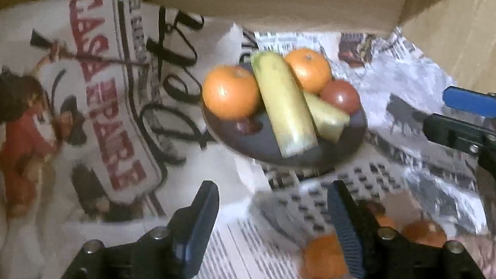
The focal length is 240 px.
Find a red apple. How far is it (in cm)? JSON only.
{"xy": [340, 97], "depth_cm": 26.9}
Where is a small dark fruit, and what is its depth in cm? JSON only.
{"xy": [248, 125], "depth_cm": 24.7}
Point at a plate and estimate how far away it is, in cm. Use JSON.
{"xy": [314, 157], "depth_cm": 23.5}
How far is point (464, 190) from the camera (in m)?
0.219
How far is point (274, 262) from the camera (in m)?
0.166
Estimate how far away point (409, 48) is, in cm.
44.7
